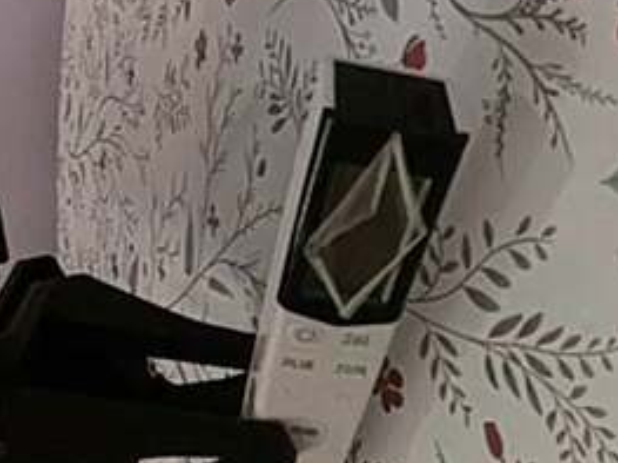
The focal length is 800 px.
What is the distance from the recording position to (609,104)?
0.498 feet

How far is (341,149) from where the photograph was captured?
0.152m

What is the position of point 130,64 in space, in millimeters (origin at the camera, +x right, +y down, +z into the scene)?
(-110, -99, 475)

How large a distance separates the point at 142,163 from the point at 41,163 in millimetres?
333

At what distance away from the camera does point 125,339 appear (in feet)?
0.783

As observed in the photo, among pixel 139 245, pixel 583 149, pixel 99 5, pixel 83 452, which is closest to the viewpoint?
pixel 583 149

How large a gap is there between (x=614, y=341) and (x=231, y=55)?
222mm

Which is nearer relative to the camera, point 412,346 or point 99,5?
point 412,346

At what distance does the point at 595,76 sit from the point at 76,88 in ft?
1.791

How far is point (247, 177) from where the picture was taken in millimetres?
315

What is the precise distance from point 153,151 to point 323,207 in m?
0.289

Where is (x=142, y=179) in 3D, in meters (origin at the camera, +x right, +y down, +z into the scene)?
(-0.096, -0.029, 0.456)

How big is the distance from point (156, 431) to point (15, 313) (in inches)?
2.75

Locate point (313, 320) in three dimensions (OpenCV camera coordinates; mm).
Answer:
(1, 20, 180)

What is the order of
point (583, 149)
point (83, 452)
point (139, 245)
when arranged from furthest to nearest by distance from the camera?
point (139, 245) > point (83, 452) > point (583, 149)

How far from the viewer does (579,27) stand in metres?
0.158

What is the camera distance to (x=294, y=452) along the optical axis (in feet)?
0.690

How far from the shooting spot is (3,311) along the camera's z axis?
9.54 inches

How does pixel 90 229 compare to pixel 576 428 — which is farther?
pixel 90 229

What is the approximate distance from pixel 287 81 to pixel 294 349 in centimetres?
12.3

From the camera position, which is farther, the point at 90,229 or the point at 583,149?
the point at 90,229

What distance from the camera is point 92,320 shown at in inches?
9.30

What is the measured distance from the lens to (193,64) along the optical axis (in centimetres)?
37.1
